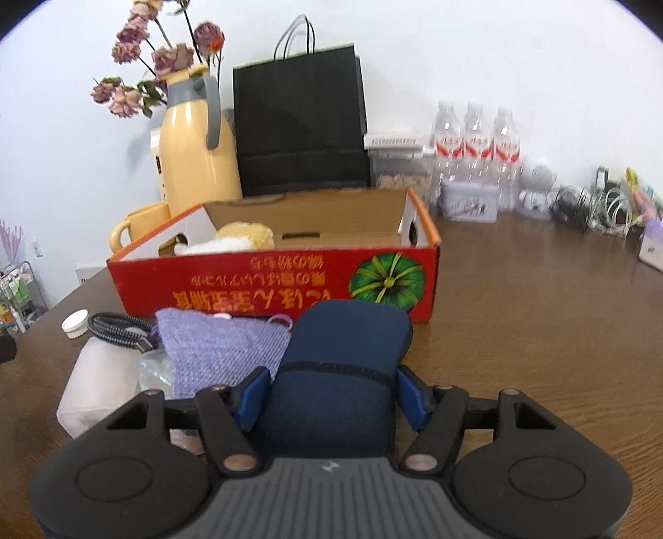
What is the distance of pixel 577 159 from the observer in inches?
19.02

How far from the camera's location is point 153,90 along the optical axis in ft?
1.577

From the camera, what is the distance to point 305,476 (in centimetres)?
5.2

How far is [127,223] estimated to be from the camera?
17.80 inches

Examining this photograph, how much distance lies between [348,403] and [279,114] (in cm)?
55.6

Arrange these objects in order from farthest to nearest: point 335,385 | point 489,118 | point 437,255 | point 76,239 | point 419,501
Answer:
point 76,239
point 489,118
point 437,255
point 335,385
point 419,501

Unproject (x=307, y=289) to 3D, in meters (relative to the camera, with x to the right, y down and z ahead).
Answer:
(-0.020, -0.008, 0.246)

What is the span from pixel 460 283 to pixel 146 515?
0.325 meters

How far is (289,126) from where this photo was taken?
507 mm

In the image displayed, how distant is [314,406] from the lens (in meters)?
0.113

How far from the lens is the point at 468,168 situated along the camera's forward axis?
526mm

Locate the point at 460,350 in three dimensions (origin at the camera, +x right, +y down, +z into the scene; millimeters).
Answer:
(98, 39, 220)

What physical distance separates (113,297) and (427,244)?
0.398 metres

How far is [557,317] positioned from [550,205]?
440 millimetres

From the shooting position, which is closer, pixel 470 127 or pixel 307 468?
pixel 307 468

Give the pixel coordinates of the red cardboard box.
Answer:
(269, 290)

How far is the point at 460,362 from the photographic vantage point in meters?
0.208

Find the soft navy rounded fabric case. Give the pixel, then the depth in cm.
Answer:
(344,365), 12.6 cm

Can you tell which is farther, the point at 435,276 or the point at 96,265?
the point at 96,265

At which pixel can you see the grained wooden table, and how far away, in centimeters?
(538, 323), 23.5 centimeters
